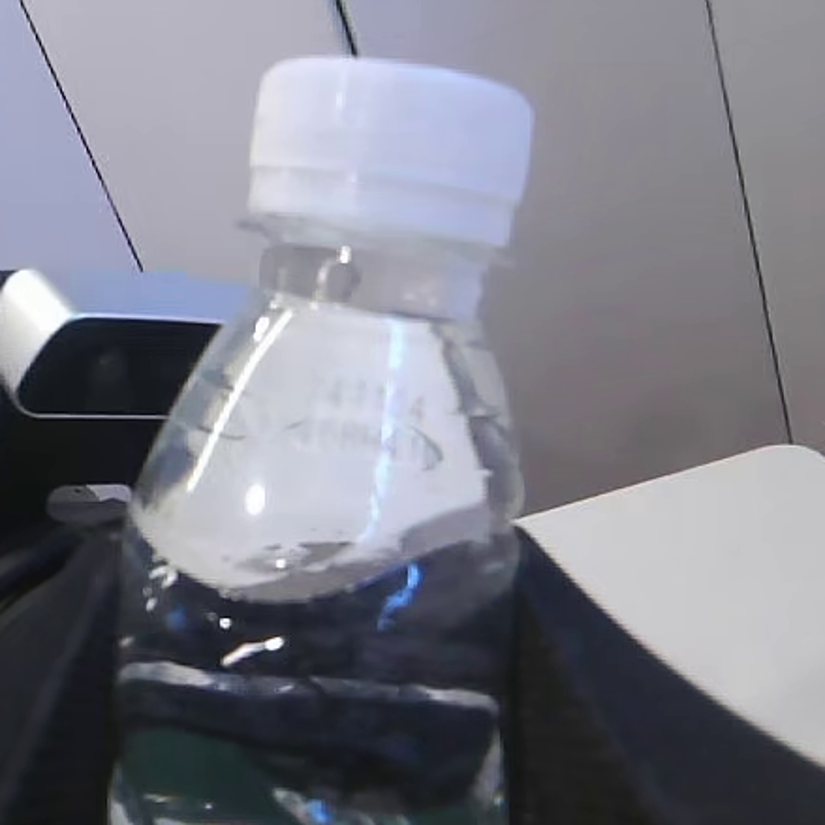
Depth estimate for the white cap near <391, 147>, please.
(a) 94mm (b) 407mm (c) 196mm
a
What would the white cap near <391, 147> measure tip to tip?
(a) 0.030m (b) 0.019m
a
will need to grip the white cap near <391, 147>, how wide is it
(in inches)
0.7in
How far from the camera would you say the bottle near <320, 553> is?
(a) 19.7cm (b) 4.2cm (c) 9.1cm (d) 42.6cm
c
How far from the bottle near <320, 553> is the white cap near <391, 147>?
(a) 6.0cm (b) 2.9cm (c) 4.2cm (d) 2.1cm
c
